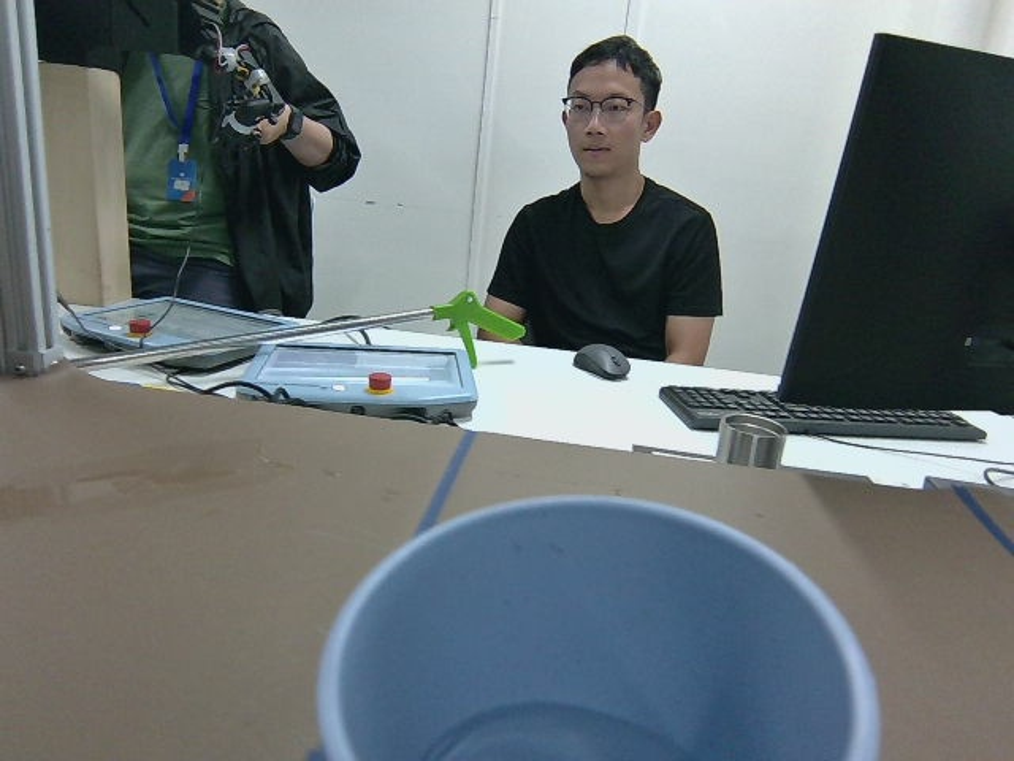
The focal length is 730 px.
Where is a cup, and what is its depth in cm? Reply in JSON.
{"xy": [751, 439], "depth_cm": 63.5}
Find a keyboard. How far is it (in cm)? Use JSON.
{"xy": [699, 405], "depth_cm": 102.3}
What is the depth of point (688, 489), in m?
0.55
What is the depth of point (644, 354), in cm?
151.0
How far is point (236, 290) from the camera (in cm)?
159.6
